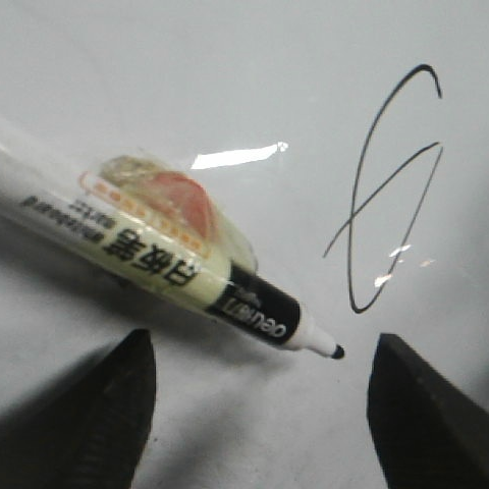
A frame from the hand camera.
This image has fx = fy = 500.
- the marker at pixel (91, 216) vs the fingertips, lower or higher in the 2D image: higher
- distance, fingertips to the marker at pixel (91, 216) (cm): 5.2
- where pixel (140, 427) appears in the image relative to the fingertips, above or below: below
